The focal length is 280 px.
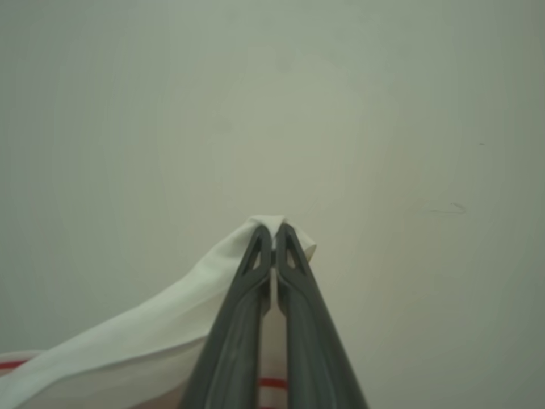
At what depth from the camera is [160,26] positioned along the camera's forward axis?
46.2 centimetres

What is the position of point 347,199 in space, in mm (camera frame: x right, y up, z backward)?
(113, 8, -419)

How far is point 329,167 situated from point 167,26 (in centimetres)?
33.7

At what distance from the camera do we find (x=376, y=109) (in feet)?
1.396

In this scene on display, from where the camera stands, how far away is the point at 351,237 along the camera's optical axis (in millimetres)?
422

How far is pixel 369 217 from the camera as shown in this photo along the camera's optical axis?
41.6 centimetres

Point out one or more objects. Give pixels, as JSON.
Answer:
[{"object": "garment", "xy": [148, 346]}]

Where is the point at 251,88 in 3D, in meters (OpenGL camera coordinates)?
(-0.033, 0.179, -0.451)

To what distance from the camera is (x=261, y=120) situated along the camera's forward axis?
441 mm

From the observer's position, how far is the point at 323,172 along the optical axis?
42.1 cm

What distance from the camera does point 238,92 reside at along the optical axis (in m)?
0.448

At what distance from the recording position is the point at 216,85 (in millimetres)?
446
